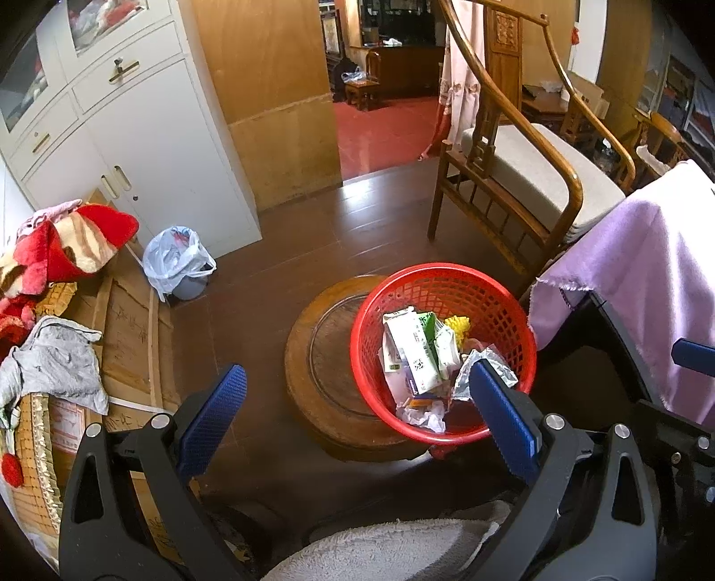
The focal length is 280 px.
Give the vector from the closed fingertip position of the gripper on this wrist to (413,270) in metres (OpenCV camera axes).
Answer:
(0.066, -0.054, 0.194)

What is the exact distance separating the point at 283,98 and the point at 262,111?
11.5 centimetres

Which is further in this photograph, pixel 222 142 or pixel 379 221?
pixel 379 221

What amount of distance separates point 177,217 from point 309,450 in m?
0.943

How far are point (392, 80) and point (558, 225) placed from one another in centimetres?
291.2

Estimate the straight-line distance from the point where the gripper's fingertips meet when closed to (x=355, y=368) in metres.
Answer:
0.136

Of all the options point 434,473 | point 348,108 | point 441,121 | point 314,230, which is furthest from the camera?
point 348,108

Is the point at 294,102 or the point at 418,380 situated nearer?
the point at 418,380

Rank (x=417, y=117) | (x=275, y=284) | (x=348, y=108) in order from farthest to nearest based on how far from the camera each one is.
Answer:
1. (x=348, y=108)
2. (x=417, y=117)
3. (x=275, y=284)

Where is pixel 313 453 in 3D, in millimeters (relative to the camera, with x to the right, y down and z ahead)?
(-130, 482, 684)

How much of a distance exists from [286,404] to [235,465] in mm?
273

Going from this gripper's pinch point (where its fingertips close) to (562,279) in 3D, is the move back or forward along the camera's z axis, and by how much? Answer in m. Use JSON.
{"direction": "forward", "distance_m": 0.058}

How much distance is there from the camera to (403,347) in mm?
326

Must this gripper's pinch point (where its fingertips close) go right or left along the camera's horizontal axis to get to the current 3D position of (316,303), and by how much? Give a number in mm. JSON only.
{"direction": "left", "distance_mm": 79}

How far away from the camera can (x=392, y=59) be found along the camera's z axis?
7.274 ft

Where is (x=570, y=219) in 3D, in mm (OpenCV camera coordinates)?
(457, -143, 449)

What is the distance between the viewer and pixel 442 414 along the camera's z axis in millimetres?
280

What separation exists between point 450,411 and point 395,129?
230.8 cm

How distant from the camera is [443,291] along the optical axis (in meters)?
0.353

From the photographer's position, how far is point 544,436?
0.059 meters

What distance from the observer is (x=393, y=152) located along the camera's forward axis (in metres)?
1.802

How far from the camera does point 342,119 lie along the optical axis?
224.1cm

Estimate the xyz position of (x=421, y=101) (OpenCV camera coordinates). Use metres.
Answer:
(0.693, -2.038, 2.487)

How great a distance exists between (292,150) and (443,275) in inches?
48.59

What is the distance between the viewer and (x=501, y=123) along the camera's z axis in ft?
2.475

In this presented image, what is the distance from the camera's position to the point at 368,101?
251.7 centimetres

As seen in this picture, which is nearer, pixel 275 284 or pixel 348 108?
pixel 275 284
